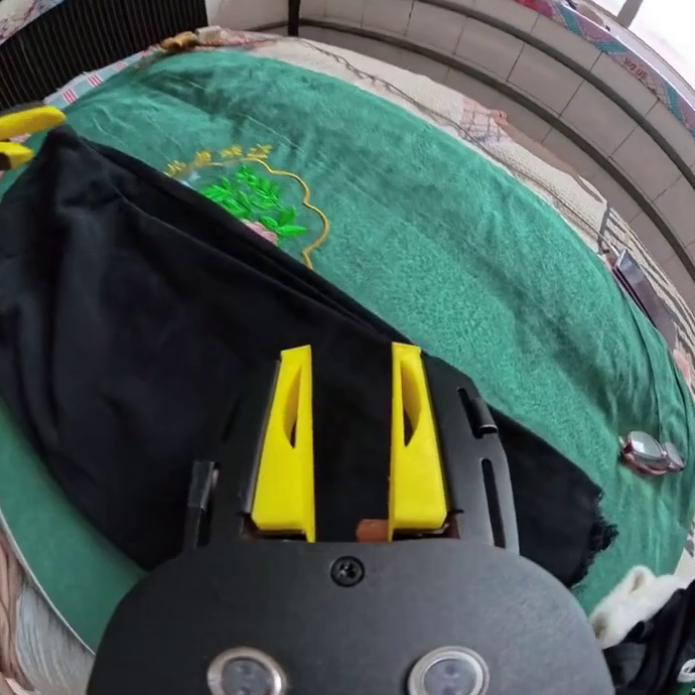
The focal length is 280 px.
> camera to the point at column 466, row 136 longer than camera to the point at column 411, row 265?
yes
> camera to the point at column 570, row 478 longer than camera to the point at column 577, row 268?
no
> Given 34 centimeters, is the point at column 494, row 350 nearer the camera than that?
yes
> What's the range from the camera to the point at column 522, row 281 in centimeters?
28.7 centimeters
